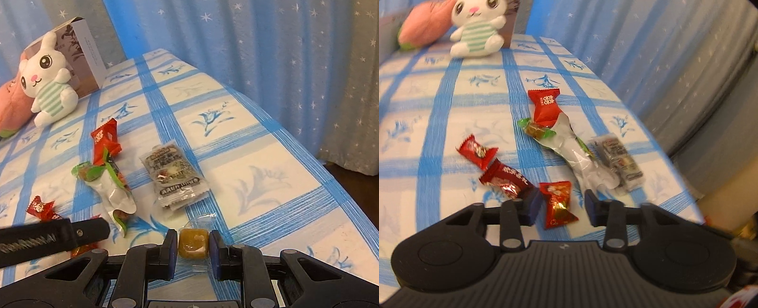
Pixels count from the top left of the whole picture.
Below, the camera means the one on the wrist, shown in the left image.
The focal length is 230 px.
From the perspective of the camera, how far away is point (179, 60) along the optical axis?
20.09 inches

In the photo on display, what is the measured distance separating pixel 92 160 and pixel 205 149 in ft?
0.507

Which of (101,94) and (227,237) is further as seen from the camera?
(101,94)

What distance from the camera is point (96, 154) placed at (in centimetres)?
28.9

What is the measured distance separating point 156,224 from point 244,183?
8.8 cm

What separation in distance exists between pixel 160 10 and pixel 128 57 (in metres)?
0.185

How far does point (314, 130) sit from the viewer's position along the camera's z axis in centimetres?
93.5

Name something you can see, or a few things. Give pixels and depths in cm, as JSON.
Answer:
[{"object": "pink plush", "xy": [8, 109], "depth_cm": 46.1}, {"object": "tall printed box", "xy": [85, 52], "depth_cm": 47.5}, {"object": "plush bunny", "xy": [48, 86], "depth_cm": 41.0}, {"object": "small amber cube candy", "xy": [193, 242], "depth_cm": 13.1}]

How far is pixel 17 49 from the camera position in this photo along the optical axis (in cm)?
61.9

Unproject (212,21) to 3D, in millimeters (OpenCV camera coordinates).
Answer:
(66, -400, 629)

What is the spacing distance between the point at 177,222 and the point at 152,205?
3.5cm

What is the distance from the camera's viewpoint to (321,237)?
0.151m

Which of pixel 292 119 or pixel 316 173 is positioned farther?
pixel 292 119

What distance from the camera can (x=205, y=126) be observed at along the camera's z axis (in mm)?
296

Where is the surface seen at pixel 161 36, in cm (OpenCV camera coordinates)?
(-8.5, -36.9, 67.2)

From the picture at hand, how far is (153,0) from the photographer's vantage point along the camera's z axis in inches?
23.53

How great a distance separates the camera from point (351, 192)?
985 millimetres
